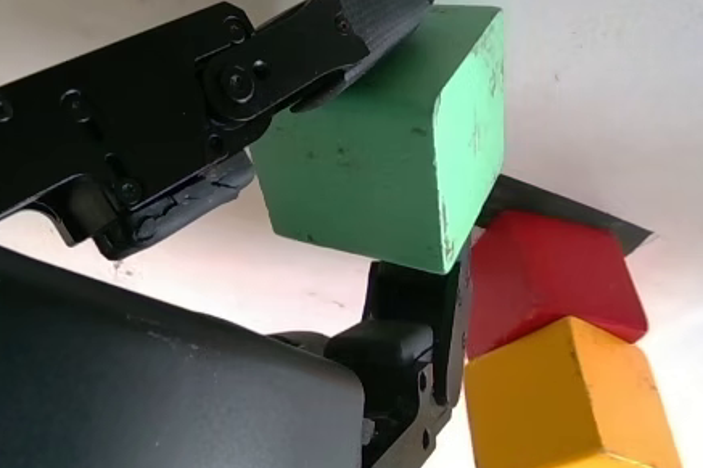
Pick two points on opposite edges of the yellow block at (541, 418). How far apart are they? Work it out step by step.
Real size ≈ 6.5 cm
Opposite edges: (473, 437), (654, 389)
Apparent size = √((654 - 473)² + (437 - 389)²) = 187 px
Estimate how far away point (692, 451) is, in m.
0.444
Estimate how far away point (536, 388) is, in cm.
20.8
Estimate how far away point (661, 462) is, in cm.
19.9
